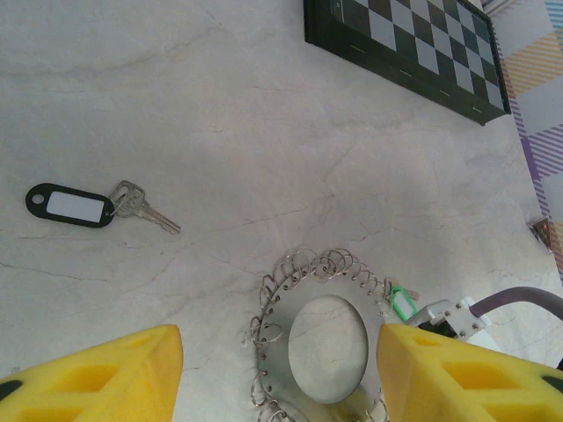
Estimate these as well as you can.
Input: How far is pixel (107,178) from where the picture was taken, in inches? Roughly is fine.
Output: Around 9 in
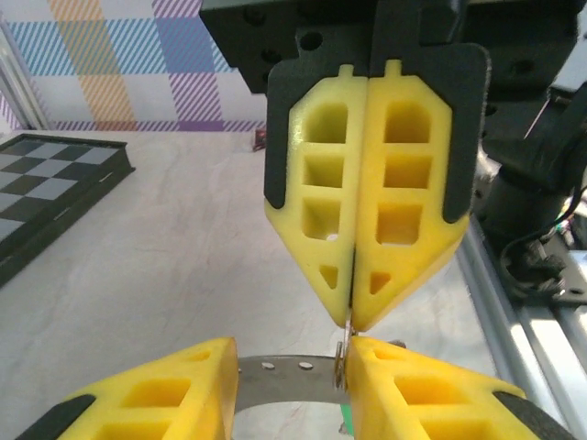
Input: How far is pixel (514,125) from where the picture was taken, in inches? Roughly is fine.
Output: Around 5 in
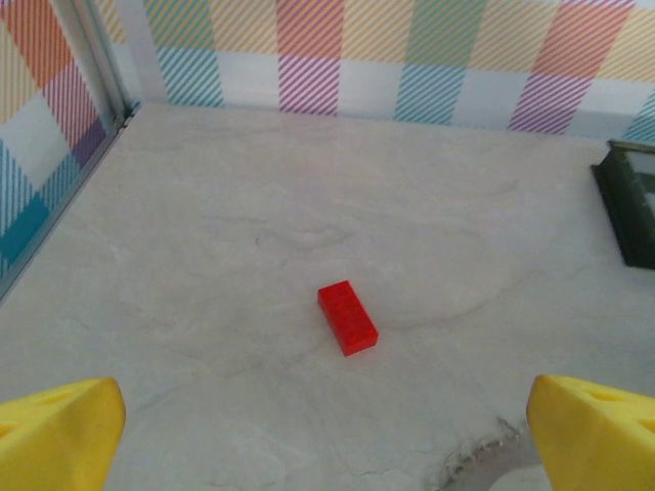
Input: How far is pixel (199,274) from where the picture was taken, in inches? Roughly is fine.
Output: Around 16 in
